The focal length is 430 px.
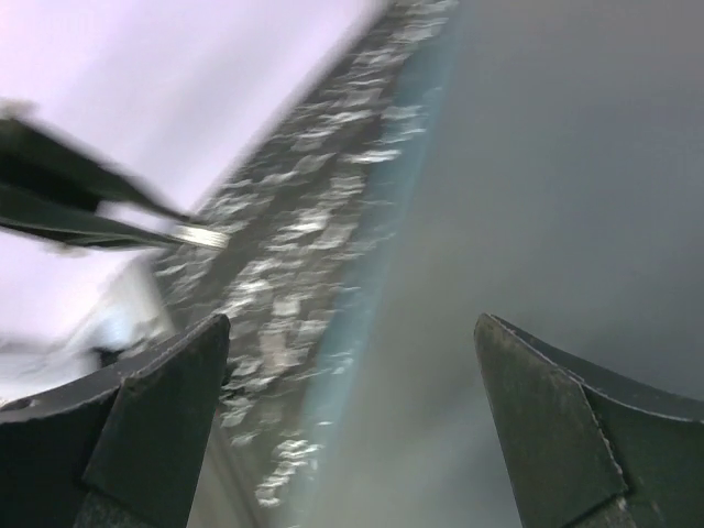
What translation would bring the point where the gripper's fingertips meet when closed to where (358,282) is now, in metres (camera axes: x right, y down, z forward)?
(0.004, -0.001, 0.458)

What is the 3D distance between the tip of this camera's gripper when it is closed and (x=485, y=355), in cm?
4.6

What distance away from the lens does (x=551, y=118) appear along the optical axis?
0.216 meters

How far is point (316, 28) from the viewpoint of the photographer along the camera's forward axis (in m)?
0.771

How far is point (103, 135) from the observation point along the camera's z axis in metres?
0.702

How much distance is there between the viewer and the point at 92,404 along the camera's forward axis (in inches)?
2.97

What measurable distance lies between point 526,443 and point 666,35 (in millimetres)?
205

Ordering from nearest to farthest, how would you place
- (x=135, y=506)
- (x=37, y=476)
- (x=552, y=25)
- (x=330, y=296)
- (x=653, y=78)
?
1. (x=37, y=476)
2. (x=135, y=506)
3. (x=653, y=78)
4. (x=552, y=25)
5. (x=330, y=296)

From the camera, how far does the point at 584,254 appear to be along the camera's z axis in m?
0.186

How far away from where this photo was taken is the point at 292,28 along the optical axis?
749mm

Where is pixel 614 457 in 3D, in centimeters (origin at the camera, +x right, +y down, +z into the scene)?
(4.3, 3.2, 7.2)

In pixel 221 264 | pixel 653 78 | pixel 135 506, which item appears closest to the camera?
pixel 135 506

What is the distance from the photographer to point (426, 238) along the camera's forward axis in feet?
0.761

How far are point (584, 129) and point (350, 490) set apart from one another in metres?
0.208

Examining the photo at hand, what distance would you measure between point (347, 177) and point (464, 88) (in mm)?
437

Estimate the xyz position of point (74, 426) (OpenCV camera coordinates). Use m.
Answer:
(-0.045, 0.025, 0.067)

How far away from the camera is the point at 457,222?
0.225m

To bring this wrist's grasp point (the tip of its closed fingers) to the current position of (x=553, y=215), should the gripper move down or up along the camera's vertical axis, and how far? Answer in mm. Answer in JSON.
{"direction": "up", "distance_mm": 44}

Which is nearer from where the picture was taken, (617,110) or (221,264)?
(617,110)

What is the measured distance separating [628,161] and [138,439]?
8.33 inches

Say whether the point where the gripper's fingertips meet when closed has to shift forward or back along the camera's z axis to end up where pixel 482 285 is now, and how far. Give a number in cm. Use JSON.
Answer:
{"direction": "forward", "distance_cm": 5.8}

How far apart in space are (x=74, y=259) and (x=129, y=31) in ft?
1.421

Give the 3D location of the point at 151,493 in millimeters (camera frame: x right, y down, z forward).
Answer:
(-45, 49, 93)

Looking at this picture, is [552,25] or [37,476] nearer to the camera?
[37,476]

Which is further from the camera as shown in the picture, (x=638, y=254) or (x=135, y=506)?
(x=638, y=254)

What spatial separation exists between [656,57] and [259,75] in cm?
70.0

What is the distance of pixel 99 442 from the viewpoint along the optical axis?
7.4 centimetres
